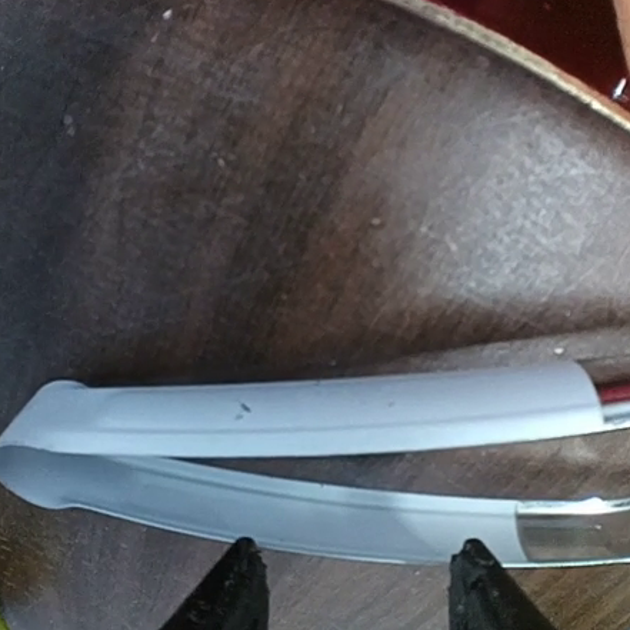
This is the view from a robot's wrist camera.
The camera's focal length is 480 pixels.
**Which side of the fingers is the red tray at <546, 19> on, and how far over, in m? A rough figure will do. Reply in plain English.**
In the left-right direction, the red tray at <546, 19> is displaced from the claw by 0.03 m to the right.

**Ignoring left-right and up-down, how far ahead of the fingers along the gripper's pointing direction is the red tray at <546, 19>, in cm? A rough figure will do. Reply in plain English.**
Counting only the direction the gripper points, the red tray at <546, 19> is ahead of the jaw tips by 2 cm.

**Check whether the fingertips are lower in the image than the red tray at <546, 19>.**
Yes.

